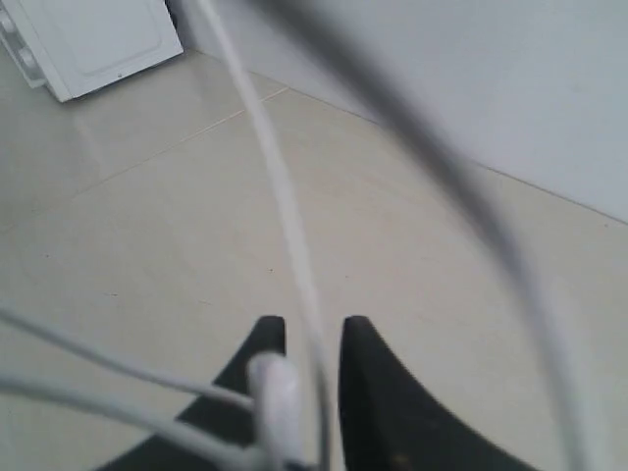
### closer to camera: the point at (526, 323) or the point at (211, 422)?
the point at (211, 422)

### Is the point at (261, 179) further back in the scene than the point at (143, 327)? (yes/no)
Yes.

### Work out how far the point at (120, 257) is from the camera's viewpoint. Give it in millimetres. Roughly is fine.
Somewhere near 594 mm.

